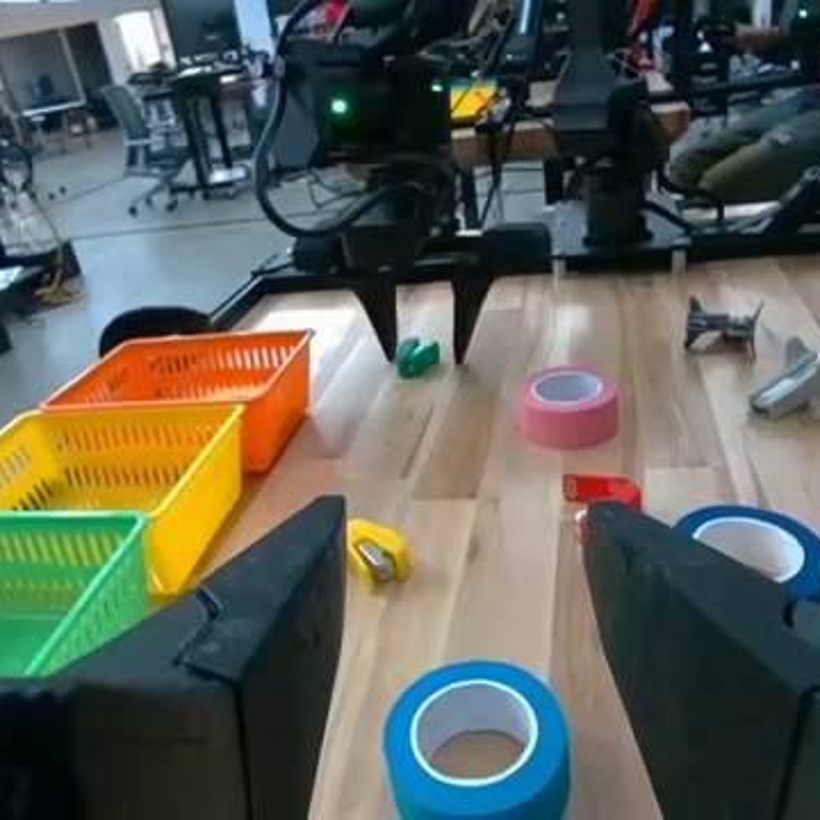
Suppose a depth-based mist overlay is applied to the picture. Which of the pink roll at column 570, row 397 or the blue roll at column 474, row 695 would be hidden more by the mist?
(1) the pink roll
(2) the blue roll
1
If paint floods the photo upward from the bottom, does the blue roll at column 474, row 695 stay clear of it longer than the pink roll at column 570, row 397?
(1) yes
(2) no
2
